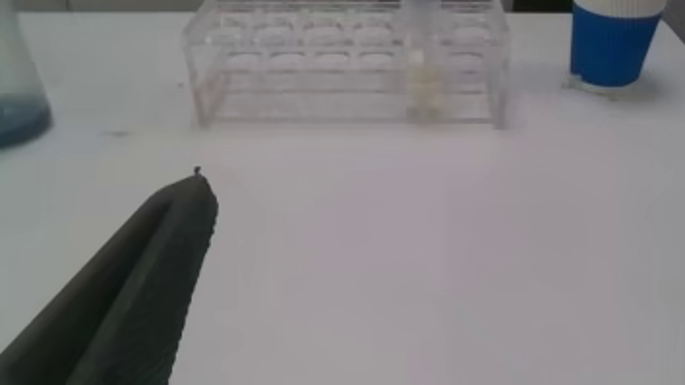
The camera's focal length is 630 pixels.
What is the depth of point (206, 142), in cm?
47.2
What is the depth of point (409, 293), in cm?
34.9
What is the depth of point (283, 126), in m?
0.488
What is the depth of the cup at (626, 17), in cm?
48.2
